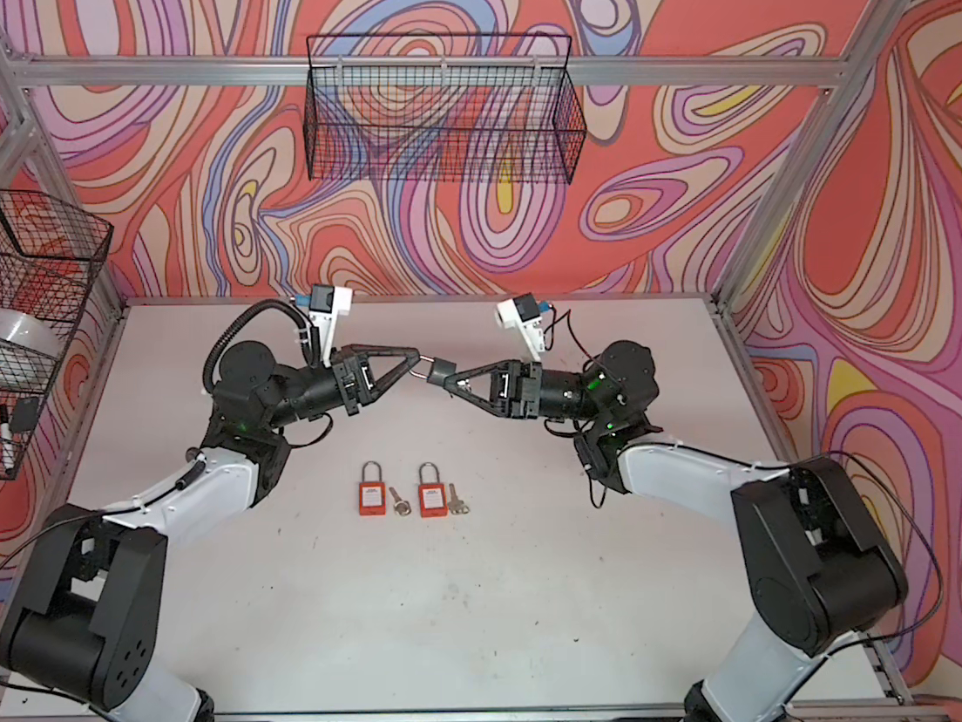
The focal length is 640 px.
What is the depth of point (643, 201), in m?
1.137
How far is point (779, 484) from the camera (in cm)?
53.2
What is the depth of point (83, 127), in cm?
99.6
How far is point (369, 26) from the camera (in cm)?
91.0
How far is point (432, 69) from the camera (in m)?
0.907
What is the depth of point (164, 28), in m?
0.901
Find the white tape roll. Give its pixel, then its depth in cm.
(6, 329), 75.3 cm
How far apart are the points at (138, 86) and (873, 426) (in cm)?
117.2
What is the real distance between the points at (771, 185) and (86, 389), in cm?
125.1
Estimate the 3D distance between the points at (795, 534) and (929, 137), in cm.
63.8
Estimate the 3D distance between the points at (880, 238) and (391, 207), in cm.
73.2
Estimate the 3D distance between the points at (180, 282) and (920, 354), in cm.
118.2
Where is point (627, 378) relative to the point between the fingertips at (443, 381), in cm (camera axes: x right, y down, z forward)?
18.7, -0.6, -8.3
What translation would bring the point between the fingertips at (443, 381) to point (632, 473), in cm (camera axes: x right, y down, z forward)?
19.3, 9.4, -7.9
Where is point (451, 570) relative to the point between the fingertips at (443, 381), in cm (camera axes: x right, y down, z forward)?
2.3, 27.2, 14.7
